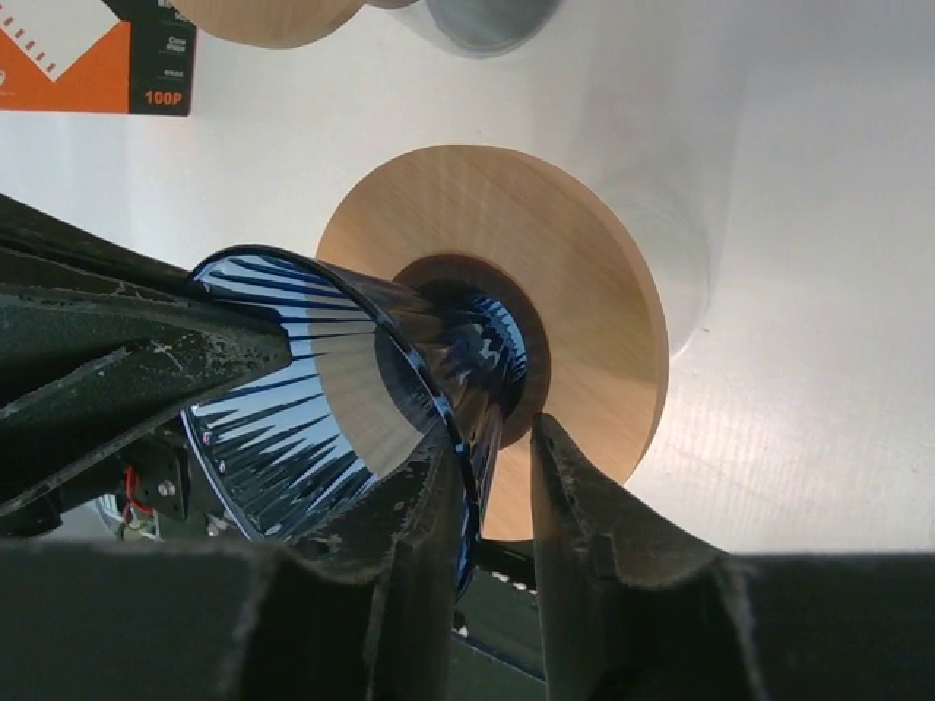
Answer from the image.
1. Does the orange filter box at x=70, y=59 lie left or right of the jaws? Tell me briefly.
My answer: left.
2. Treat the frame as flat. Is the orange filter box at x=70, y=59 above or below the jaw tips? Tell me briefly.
The orange filter box at x=70, y=59 appears above the jaw tips in the frame.
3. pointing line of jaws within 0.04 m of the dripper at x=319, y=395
no
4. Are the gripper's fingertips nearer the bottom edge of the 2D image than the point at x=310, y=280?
Yes.
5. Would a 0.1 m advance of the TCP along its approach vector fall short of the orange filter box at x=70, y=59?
yes
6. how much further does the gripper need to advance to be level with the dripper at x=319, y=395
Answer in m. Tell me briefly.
Around 0.022 m to go.
